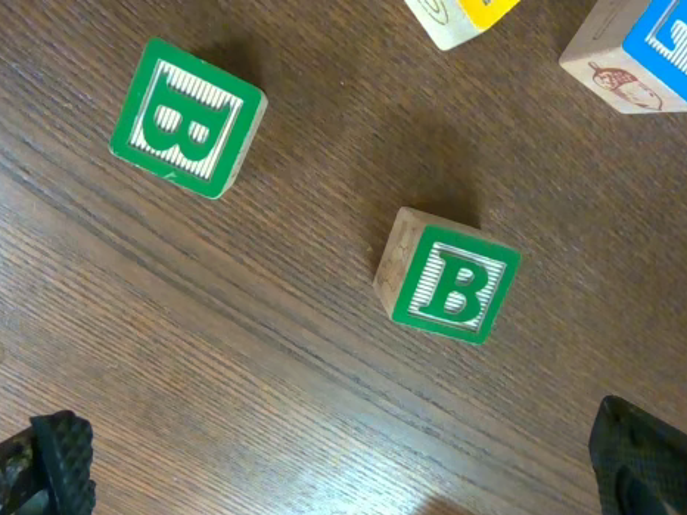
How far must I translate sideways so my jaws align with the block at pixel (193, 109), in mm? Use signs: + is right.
-32
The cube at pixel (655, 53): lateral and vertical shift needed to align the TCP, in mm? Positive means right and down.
[85, -68]
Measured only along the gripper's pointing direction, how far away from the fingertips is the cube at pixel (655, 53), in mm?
63
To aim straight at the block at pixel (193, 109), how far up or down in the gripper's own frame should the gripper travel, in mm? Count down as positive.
-55
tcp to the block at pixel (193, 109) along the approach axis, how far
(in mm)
52
